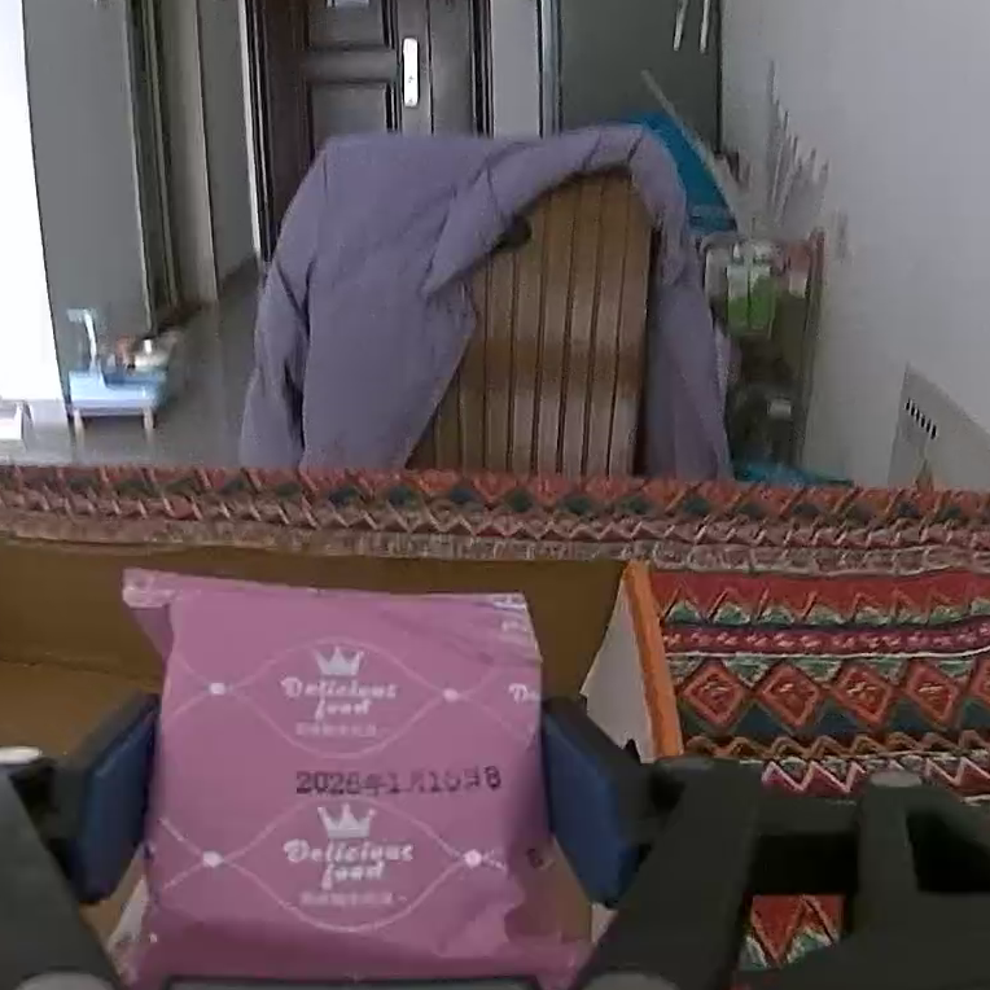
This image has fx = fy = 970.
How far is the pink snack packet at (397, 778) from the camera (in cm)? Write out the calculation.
Physical span ≈ 5.2 cm
Endpoints: (153, 783), (540, 776)
Span in pixels = √((540 - 153)² + (783 - 776)²) = 387 px
Distance from the camera = focal length × physical span / span in pixels = 970 × 5.2 / 387 = 13.0 cm
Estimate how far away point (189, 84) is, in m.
3.798
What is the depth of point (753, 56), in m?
2.201
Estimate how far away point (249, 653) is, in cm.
13.8
